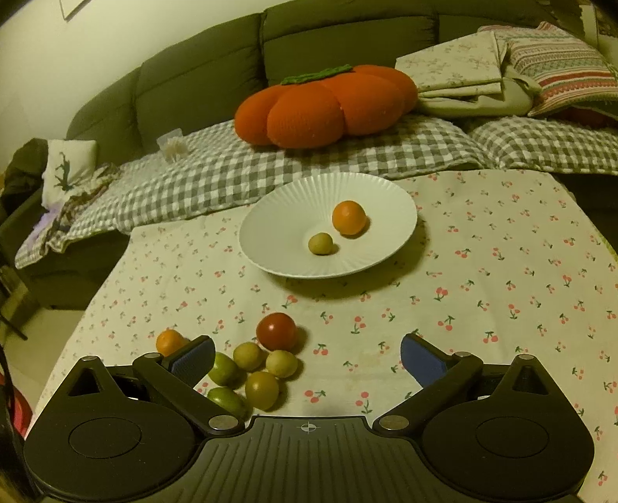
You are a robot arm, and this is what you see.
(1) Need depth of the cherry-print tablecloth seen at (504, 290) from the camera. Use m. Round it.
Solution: It's 0.24 metres away.
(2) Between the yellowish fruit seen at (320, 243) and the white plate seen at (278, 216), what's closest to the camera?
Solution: The closer one is the yellowish fruit.
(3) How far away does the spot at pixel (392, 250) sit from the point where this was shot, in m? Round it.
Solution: Maybe 0.28 metres.
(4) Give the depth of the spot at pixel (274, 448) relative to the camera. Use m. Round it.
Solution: Roughly 0.05 metres.
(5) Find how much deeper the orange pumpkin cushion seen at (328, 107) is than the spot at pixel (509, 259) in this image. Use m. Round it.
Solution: About 0.15 metres.
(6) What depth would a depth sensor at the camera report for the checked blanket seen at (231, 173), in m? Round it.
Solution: 0.51 metres or so.
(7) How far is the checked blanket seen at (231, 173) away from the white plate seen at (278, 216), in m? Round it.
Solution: The distance is about 0.18 metres.
